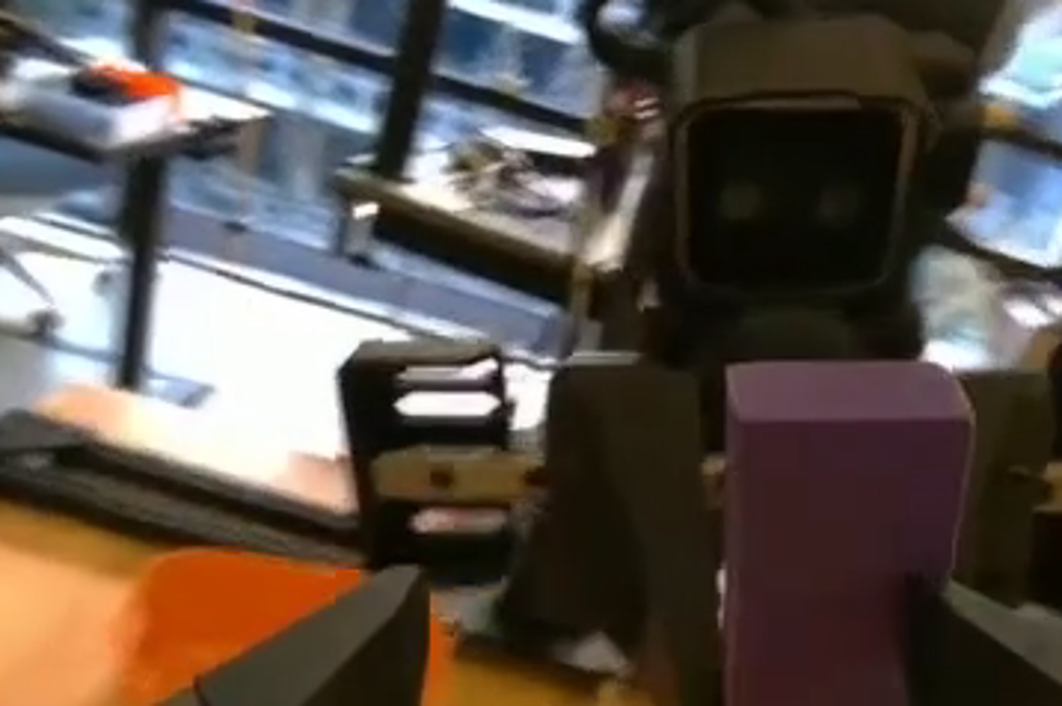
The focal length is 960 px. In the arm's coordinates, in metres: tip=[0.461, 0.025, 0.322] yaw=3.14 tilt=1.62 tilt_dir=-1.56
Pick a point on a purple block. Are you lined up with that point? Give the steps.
Purple block: pixel (846, 428)
Going straight down, the gripper lands at: (670, 615)
Offset right in the image ≈ 0.012 m
Offset up in the image ≈ 0.002 m
Image right, in the arm's axes = (cos(yaw), sin(yaw)) = (cos(3.14), sin(3.14)) = (-1.000, 0.002)
Image up, in the arm's axes = (-sin(yaw), cos(yaw)) = (-0.002, -1.000)
Move = offset right × image right + offset up × image up = 0.012 × (-1.000, 0.002) + 0.002 × (-0.002, -1.000) = (-0.012, -0.002) m
Target = tip + move = (0.461, 0.025) + (-0.012, -0.002) = (0.449, 0.023) m
Length of the move = √((-0.012)² + (-0.002)²) = 0.012 m
Lined up (within 0.02 m)? 0.012 < 0.02, so yes
